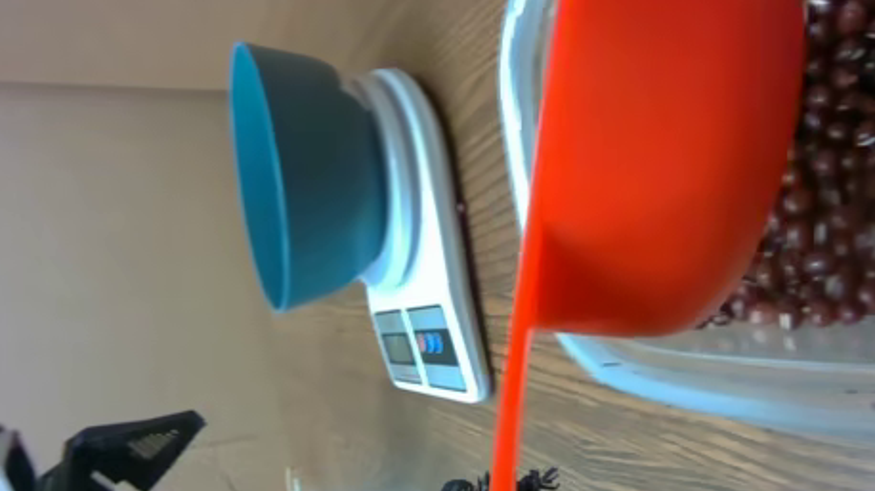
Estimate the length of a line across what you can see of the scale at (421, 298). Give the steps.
Physical span ≈ 21.1 cm
Edge pixels: (378, 71), (438, 396)
Span in pixels = √((438 - 378)² + (396 - 71)²) = 330 px
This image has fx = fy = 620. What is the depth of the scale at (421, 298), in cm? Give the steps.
Distance from the camera = focal length × physical span / span in pixels = 620 × 21.1 / 330 = 39.6 cm
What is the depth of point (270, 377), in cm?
111.8
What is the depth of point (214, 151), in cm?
106.5
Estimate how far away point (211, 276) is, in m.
1.065
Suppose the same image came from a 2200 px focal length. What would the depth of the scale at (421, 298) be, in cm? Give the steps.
Distance from the camera = focal length × physical span / span in pixels = 2200 × 21.1 / 330 = 140.7 cm
